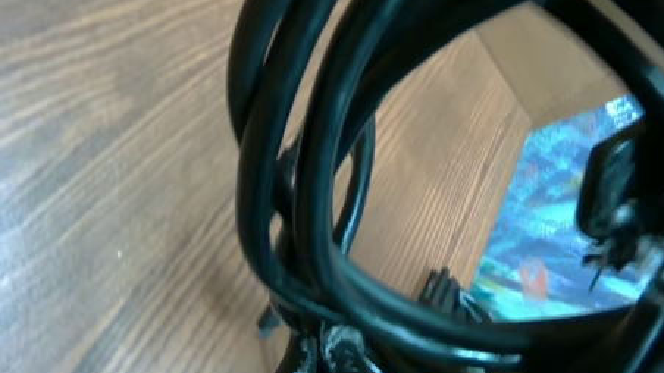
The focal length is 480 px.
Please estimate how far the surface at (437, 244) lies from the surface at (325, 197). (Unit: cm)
About 45.8 cm.

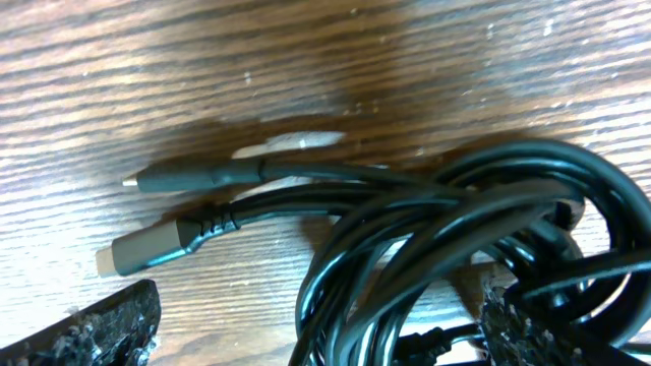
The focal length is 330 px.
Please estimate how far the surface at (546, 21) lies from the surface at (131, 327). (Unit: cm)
About 12.2 cm.

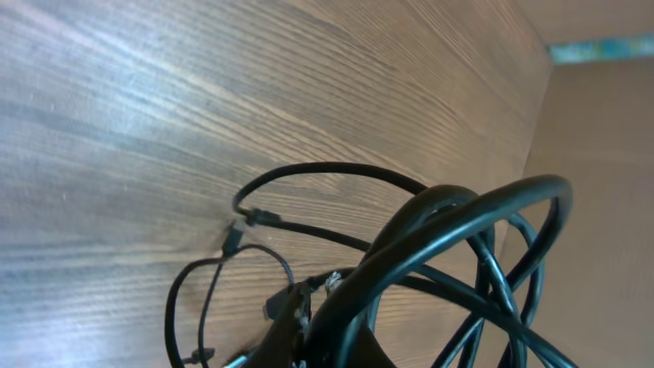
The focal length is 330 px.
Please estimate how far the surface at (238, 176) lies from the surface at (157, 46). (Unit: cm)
About 13.8 cm.

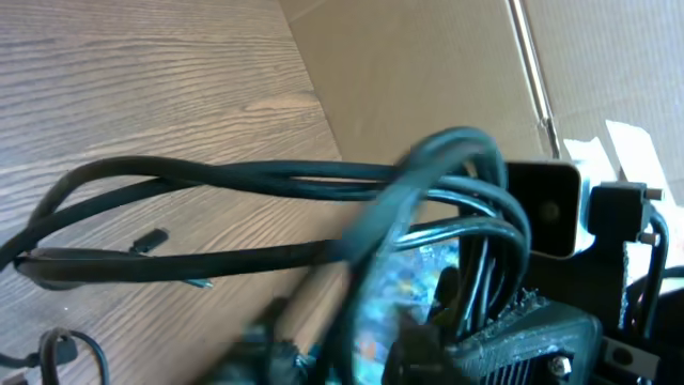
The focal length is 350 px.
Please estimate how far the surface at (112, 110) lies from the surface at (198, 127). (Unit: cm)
About 11.7 cm.

